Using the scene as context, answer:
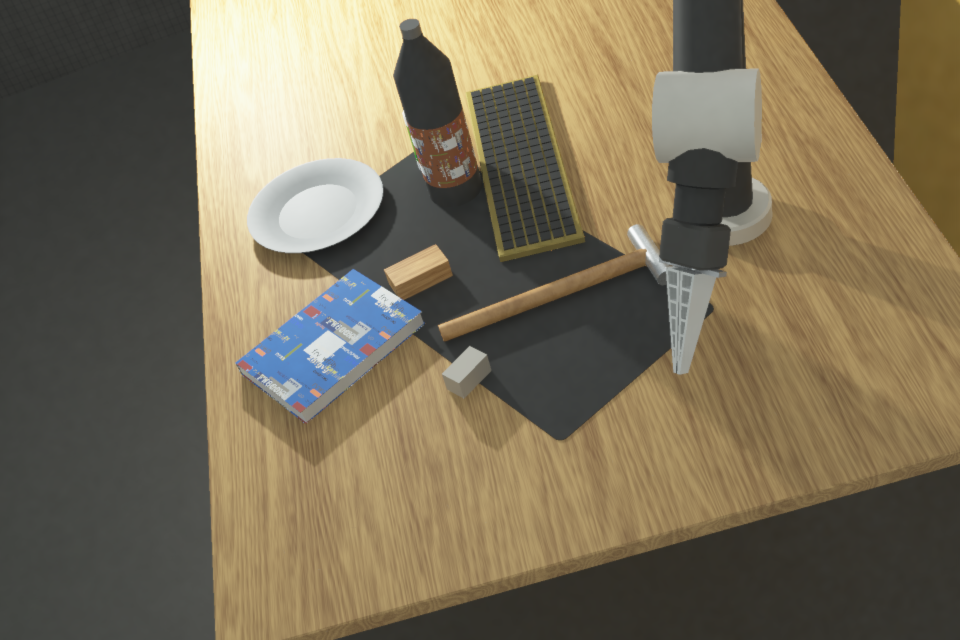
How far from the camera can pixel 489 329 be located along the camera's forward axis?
1763 millimetres

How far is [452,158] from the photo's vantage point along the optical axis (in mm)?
1900

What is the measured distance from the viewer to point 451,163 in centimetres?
190.5

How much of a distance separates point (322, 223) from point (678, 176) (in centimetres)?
83.5

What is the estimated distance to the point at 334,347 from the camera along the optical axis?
5.789 feet

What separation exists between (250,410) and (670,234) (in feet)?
2.321

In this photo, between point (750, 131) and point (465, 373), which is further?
point (465, 373)

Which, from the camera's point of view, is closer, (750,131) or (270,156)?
(750,131)

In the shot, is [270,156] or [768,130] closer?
[768,130]

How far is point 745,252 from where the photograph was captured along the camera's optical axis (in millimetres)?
1768

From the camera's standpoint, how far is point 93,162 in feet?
12.548

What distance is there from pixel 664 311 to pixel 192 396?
64.56 inches

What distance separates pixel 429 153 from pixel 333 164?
9.85 inches

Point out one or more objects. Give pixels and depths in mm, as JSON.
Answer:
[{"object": "plate", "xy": [314, 205], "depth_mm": 2033}, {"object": "book", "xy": [330, 345], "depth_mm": 1769}]

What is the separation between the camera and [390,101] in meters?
2.203

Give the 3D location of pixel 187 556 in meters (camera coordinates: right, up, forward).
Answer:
(-0.636, -0.514, 2.698)

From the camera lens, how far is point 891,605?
229.0 cm

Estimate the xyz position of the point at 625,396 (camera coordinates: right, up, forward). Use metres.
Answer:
(0.191, -0.101, 1.630)
